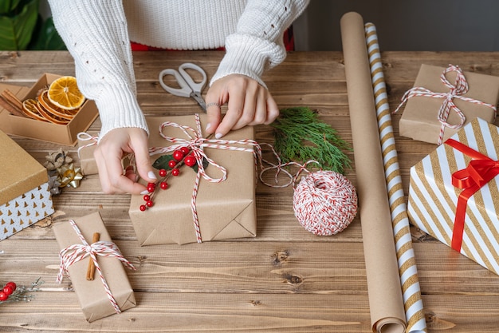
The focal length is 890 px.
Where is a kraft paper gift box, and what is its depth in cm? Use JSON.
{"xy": [210, 199], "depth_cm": 124.0}
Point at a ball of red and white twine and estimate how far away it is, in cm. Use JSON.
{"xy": [317, 196], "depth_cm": 123.0}
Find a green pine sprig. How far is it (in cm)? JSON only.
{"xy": [309, 140], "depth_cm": 139.7}
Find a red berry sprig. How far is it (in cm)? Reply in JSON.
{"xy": [166, 174], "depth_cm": 126.9}
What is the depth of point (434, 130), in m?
1.369
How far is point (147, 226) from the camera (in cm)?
125.2
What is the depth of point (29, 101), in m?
1.454
